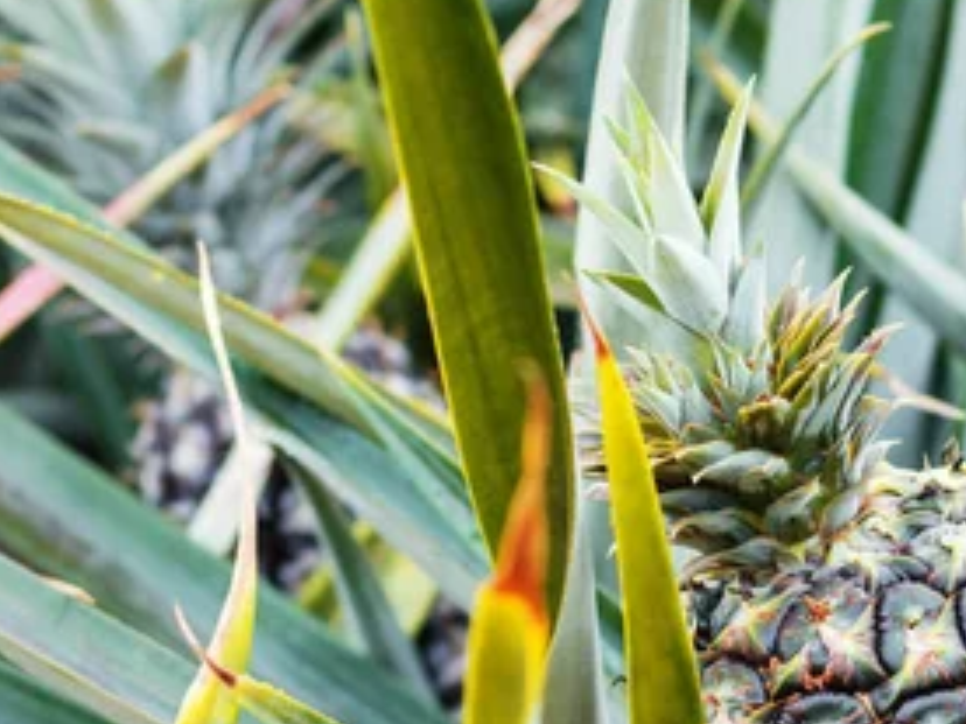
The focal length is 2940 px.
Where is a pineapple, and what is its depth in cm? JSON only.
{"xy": [950, 683], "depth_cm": 65.6}
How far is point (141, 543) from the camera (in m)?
0.881
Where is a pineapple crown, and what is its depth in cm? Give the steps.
Position in the image: (729, 362)
Edges: (628, 110), (803, 543)
Size in the image = √((803 − 628)² + (543 − 110)²) = 467 px
Actual size ≈ 10.6 cm
Depth = focal length × actual size / size in the image = 2940 × 10.6 / 467 = 66.7 cm
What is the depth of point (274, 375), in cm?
80.4
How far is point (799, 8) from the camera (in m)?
0.875
